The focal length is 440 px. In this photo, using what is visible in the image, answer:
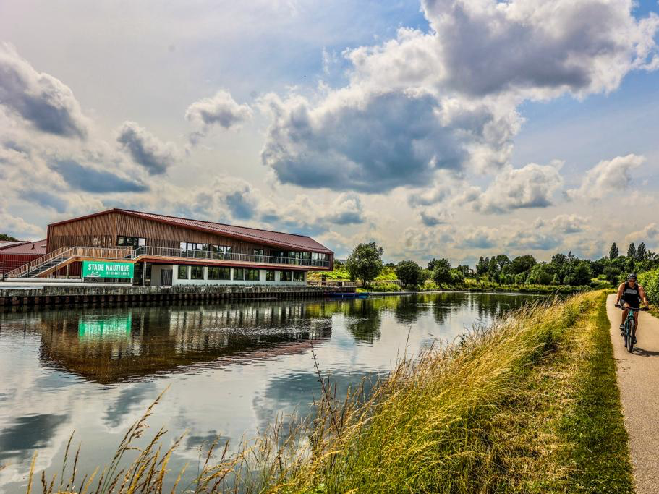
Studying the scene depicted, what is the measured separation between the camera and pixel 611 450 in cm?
590

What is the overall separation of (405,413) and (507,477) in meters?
1.44

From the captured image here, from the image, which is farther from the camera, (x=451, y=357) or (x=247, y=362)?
(x=247, y=362)

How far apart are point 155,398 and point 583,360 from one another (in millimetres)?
11441

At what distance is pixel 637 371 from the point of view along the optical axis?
10.1 meters

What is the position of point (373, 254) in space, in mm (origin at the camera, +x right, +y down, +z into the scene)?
(7640, 1253, 76688)

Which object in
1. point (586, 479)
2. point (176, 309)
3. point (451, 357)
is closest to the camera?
point (586, 479)

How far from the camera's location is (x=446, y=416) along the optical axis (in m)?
5.58

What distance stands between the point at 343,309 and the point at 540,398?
35.9 meters

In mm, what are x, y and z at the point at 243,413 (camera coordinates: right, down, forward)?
(-2158, 4170, 11102)

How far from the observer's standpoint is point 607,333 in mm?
16531

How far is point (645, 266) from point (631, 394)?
7714 centimetres

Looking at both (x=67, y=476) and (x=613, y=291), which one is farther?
(x=613, y=291)

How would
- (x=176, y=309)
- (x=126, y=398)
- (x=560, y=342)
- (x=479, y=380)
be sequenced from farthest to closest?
(x=176, y=309) > (x=560, y=342) > (x=126, y=398) > (x=479, y=380)

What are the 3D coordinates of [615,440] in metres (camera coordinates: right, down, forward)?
(4.01, 2.72, 6.21)

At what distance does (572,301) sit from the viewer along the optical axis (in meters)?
28.0

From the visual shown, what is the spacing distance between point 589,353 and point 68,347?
20.0 metres

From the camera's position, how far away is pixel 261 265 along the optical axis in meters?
60.3

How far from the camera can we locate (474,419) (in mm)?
6734

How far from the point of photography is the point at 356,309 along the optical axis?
149 feet

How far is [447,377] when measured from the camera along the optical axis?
24.7 ft

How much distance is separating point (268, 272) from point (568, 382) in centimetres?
5614

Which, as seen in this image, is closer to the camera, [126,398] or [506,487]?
[506,487]
